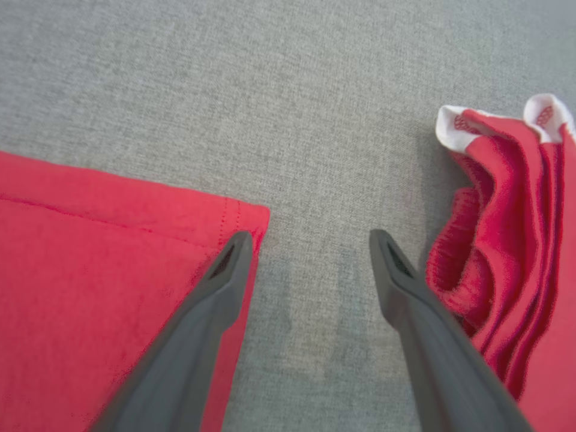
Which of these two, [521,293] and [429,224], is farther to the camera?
[429,224]

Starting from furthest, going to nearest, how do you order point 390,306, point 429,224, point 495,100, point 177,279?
point 495,100, point 429,224, point 177,279, point 390,306

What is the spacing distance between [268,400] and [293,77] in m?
0.14

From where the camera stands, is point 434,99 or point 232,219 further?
point 434,99

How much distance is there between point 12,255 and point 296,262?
3.97 inches

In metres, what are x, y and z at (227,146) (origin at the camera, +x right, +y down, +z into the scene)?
(-0.026, -0.030, 0.127)

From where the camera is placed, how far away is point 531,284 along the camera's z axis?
9.7 cm

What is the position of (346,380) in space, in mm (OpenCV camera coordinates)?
(25, 71, 126)

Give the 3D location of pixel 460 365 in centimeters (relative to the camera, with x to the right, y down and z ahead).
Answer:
(3.6, 3.1, 6.0)

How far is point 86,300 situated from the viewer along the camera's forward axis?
0.337 feet

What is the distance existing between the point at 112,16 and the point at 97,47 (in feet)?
0.05

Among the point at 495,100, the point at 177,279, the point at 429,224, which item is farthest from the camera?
the point at 495,100

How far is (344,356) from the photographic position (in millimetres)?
127

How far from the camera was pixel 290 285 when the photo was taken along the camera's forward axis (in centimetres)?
12.5

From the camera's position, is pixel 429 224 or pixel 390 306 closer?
pixel 390 306

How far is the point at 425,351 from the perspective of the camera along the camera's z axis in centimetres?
6.6

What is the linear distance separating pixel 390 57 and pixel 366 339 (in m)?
0.15

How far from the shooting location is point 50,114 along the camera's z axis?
4.46 inches

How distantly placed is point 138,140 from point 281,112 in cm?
6.2

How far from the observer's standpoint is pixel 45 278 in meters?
0.10

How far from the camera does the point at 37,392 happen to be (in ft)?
0.31

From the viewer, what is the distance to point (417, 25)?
0.554 ft

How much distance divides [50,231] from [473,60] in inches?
9.14
